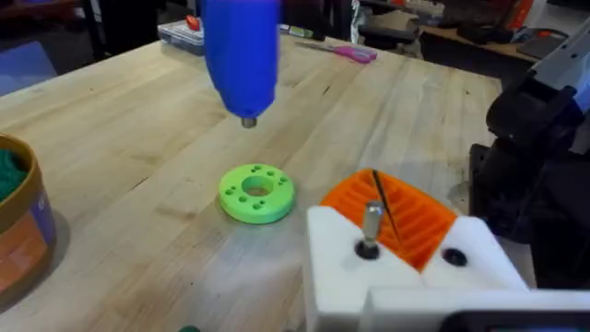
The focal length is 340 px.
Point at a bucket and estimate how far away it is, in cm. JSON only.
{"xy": [28, 224], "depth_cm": 25.8}
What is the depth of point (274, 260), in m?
0.341
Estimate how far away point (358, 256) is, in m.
0.108
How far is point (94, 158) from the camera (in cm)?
43.3
